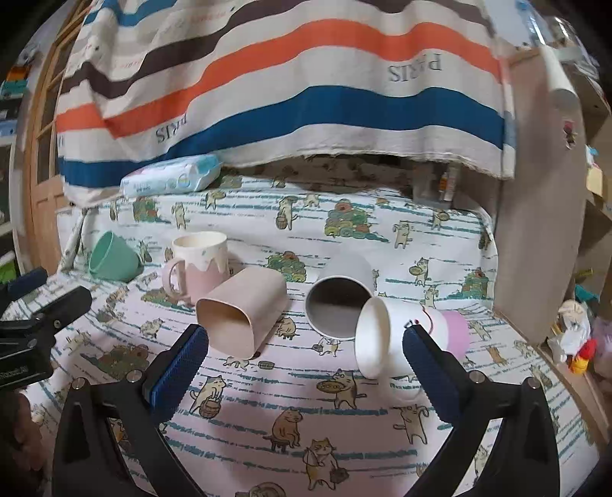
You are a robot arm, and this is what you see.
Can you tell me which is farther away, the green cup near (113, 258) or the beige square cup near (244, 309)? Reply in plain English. The more distant is the green cup.
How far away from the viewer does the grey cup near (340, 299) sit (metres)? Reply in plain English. 0.323m.
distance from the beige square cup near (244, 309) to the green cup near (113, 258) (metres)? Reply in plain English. Just about 0.335m.
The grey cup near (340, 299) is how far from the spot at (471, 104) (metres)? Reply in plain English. They're about 0.366m apart.
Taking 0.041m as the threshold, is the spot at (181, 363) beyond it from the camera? yes
